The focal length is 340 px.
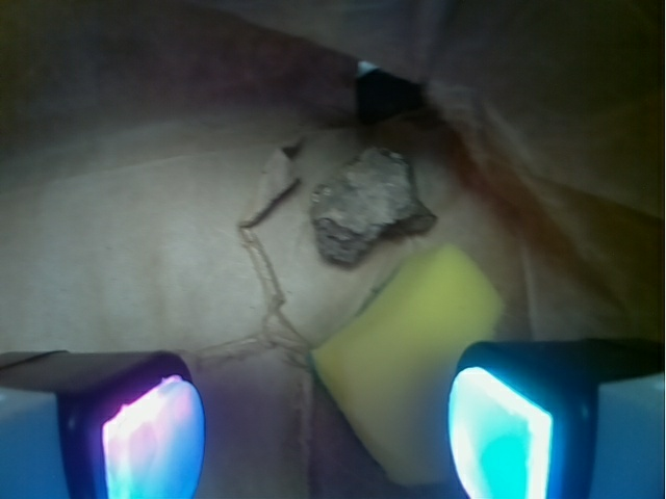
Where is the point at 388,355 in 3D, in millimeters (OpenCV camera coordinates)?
(18, 26, 87)

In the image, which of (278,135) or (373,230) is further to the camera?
(278,135)

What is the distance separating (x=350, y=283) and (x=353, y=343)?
30 millimetres

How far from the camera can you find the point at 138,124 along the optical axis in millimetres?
110

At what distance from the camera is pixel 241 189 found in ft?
0.379

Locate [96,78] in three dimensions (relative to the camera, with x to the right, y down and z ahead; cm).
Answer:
(-6.8, -5.4, 10.0)

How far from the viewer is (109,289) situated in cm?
10.4

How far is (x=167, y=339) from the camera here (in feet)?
0.341

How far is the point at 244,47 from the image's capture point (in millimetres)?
107

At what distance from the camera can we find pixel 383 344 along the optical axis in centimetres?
8.8

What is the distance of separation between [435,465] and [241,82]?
0.423 feet

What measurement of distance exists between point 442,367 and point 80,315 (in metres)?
0.107

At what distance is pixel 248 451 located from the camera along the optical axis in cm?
10.1

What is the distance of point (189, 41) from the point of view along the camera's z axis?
0.101 metres

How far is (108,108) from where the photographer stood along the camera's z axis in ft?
0.347

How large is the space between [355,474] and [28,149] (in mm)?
146

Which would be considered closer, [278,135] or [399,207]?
[399,207]

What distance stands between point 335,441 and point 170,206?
0.297ft

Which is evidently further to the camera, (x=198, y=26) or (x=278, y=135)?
(x=278, y=135)

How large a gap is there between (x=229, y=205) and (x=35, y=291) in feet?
0.215

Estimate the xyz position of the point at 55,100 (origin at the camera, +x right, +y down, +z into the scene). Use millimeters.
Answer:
(-82, -48, 100)
